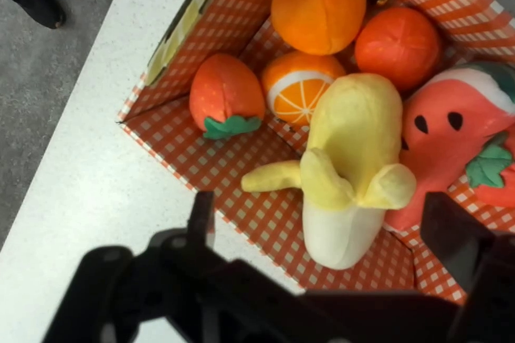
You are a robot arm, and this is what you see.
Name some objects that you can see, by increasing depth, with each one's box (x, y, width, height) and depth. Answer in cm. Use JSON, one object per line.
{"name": "orange plush fruit", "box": [355, 7, 86, 85], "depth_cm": 21.2}
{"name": "plush banana", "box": [241, 73, 175, 196], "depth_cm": 21.8}
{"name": "orange plush fruit", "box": [189, 53, 76, 86], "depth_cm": 23.5}
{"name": "orange plush fruit", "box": [261, 51, 84, 75], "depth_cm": 23.9}

